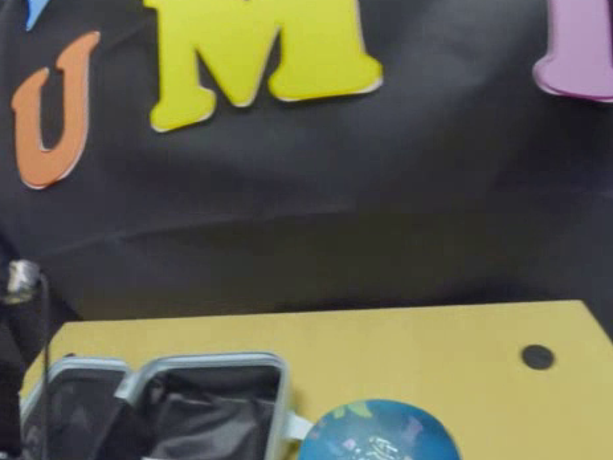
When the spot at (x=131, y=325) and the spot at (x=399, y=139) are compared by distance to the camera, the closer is the spot at (x=399, y=139).
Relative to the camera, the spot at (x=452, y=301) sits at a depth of 0.655 meters.
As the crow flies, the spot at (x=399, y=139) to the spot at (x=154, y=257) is 0.492 meters.
